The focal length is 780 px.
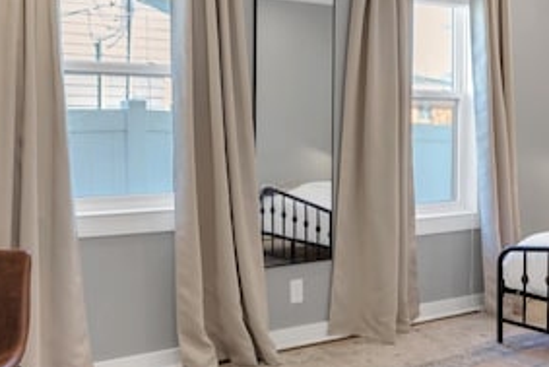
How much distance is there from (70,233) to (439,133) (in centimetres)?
277

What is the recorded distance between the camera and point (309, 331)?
14.7 feet

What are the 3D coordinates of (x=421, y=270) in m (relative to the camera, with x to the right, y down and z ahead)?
(0.90, 0.54, 5.04)

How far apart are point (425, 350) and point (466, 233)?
1112 mm

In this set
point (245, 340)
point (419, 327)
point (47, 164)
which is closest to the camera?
point (47, 164)

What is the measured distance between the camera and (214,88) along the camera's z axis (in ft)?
12.5

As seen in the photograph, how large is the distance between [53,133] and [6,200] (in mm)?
362

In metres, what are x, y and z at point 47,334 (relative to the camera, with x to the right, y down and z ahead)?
(-1.01, 0.67, 3.45)

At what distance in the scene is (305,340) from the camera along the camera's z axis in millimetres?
4452

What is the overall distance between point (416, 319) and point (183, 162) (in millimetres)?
1958

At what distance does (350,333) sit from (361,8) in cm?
184

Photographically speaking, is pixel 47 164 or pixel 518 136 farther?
pixel 518 136

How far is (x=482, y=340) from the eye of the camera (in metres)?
4.63

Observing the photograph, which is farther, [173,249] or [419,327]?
[419,327]

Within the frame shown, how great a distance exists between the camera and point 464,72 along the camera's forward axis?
529cm

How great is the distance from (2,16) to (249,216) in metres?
1.57

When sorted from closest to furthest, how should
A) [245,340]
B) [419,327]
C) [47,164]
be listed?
[47,164]
[245,340]
[419,327]

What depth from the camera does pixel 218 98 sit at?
3.80m

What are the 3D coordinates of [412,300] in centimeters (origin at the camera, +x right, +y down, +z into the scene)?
(81, 68, 482)

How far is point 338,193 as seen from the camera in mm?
4504

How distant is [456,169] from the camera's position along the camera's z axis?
535cm

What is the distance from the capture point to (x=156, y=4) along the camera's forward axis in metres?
3.80
